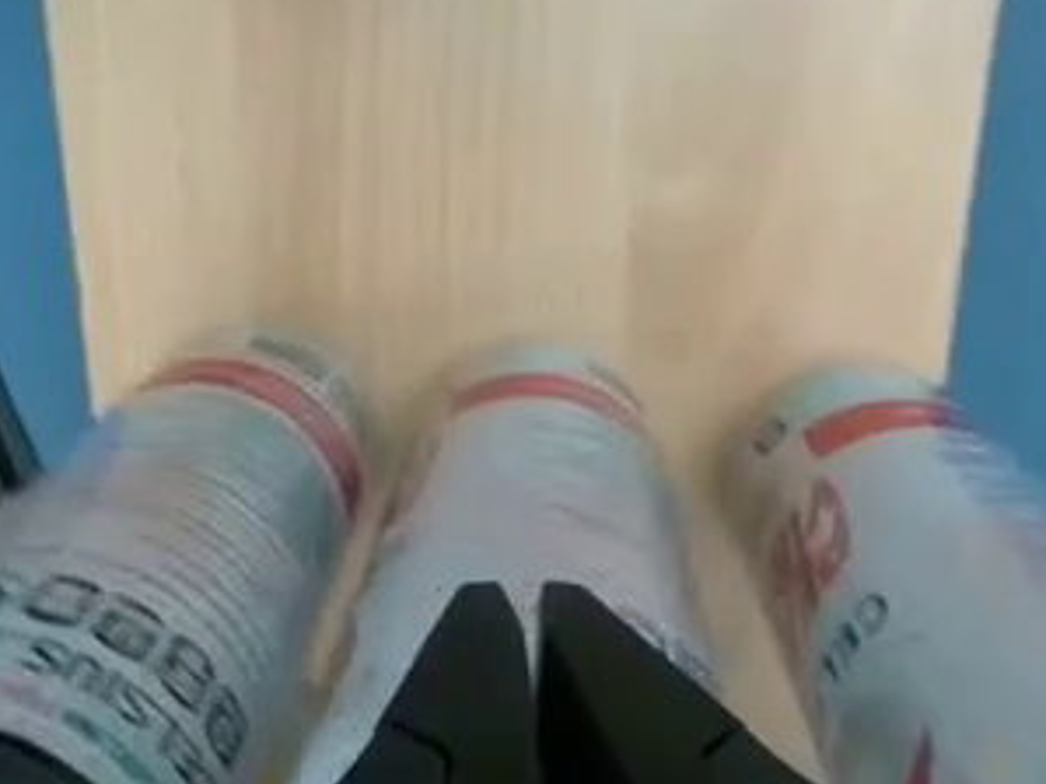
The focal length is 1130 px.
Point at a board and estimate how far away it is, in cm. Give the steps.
Location: (526, 68)
Edges: (82, 288), (953, 288)
Apparent size = 953 − 82 = 871 px
True size ≈ 18.9 cm
Distance = focal length × true size / apparent size = 1130 × 18.9 / 871 = 24.5 cm
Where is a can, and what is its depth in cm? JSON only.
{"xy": [1037, 712], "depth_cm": 14.7}
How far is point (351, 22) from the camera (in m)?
0.230
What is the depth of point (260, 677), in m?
0.172
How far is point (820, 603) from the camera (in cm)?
19.8
